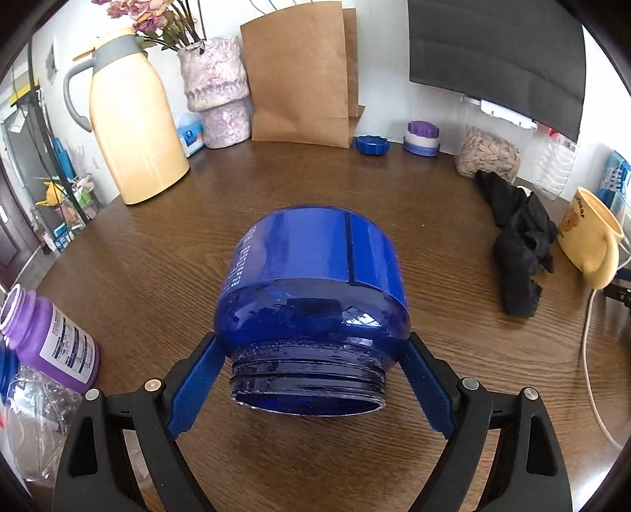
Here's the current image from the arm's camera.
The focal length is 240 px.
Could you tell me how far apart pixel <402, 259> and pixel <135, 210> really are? Approx. 38.5 centimeters.
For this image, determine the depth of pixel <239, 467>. Approx. 9.8 centimeters.
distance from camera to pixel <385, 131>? Approx. 37.6 centimeters.
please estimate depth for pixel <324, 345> Approx. 7.4 centimeters.
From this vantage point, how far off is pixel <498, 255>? Approx. 17.0 centimeters.
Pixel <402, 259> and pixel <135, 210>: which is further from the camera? Pixel <135, 210>.
